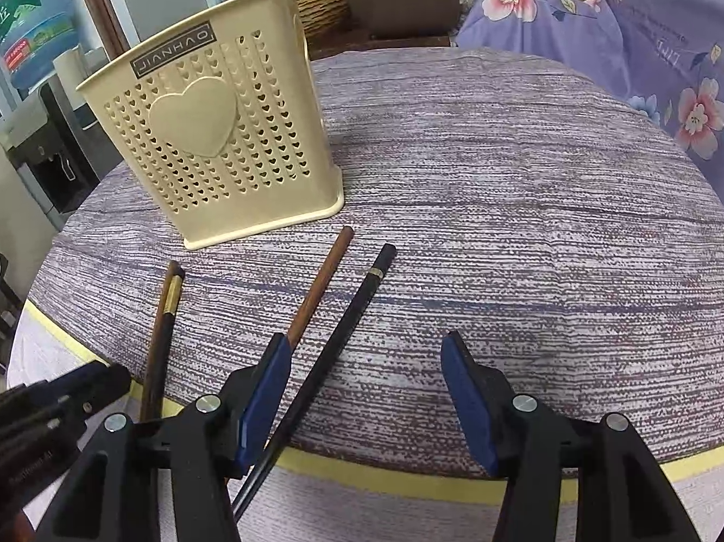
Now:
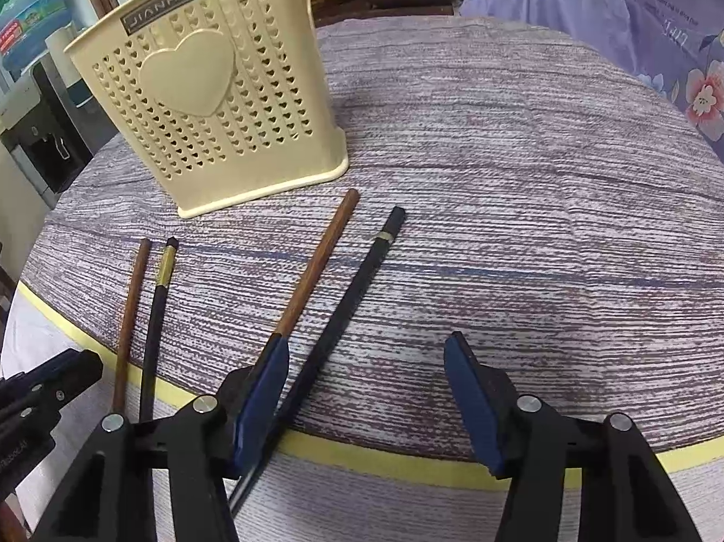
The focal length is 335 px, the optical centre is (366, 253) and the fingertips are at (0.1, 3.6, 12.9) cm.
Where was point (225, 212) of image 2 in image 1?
[228, 245]
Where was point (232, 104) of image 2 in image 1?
[235, 146]
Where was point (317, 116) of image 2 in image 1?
[314, 158]
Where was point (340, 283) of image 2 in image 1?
[334, 314]
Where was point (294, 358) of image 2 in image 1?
[291, 382]
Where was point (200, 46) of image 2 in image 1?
[205, 92]
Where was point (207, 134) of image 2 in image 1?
[211, 173]
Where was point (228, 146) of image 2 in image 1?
[231, 185]
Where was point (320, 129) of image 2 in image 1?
[317, 170]
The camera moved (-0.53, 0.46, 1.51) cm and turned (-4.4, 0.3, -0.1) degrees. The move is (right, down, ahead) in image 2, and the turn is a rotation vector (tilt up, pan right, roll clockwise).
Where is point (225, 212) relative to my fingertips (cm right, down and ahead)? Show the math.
Same point in image 1: (228, 245)
Lens distortion: small
Without the rotation = (228, 245) rotated by (4.4, -0.3, 0.1) degrees = (225, 219)
Parallax in y = 219 - 212 = 7 px, too small to triangulate
Estimated depth ≈ 21.6 cm
Right of the camera ≈ -9.8 cm
Down from the camera ≈ -2.9 cm
From the fingertips = (right, down, depth) - fingertips = (-9.8, -2.9, 21.6) - (0.1, 3.6, 12.9) = (-9.9, -6.5, 8.7) cm
Would the fingertips close on that exact spot? no
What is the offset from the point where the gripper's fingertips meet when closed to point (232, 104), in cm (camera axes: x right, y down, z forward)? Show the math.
Same point in image 1: (235, 146)
Lens distortion: too large to triangulate
Estimated depth ≈ 16.1 cm
Right of the camera ≈ -7.4 cm
Down from the camera ≈ -8.2 cm
From the fingertips = (right, down, depth) - fingertips = (-7.4, -8.2, 16.1) - (0.1, 3.6, 12.9) = (-7.5, -11.8, 3.2) cm
Would the fingertips close on that exact spot? no
